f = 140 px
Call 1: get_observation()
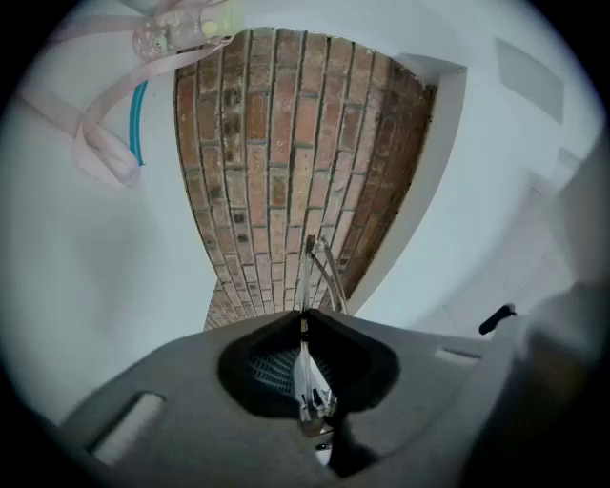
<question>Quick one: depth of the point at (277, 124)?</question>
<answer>I'd estimate 28.8 centimetres.</answer>
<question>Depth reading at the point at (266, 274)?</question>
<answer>About 61.6 centimetres.</answer>
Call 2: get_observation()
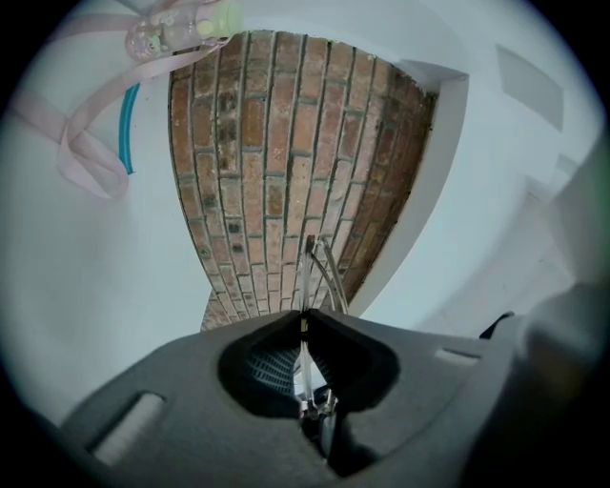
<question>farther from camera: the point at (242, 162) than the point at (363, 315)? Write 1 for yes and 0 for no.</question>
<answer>0</answer>
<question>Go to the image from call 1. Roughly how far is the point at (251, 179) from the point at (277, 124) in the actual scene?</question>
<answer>I'd say 15.8 centimetres.</answer>
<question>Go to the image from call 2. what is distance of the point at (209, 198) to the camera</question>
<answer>Roughly 34.2 centimetres.</answer>
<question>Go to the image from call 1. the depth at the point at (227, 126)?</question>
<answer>Maybe 26.7 centimetres.</answer>
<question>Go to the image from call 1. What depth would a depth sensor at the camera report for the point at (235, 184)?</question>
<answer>It's roughly 36.1 centimetres from the lens.</answer>
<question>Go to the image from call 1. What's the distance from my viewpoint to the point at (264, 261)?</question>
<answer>About 56.5 centimetres.</answer>
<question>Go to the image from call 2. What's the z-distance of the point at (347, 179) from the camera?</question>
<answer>That's 38.3 centimetres.</answer>
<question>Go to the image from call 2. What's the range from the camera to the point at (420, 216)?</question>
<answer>Estimated at 35.1 centimetres.</answer>
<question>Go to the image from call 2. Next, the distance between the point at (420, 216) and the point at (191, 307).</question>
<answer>Roughly 78.2 centimetres in a straight line.</answer>
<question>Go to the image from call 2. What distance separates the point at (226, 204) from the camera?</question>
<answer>It's roughly 36.2 centimetres from the lens.</answer>
